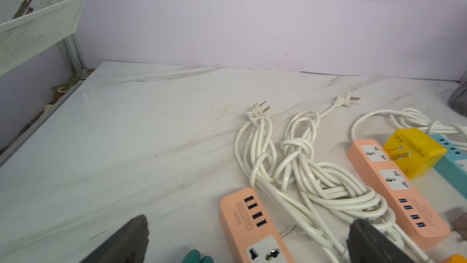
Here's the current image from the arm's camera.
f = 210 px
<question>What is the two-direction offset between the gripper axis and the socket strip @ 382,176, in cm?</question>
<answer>20.6cm to the right / 14.2cm down.</answer>
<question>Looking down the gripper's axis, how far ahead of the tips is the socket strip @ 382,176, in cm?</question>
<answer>18.6cm.</answer>
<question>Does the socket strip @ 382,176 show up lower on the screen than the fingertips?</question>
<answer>No.</answer>
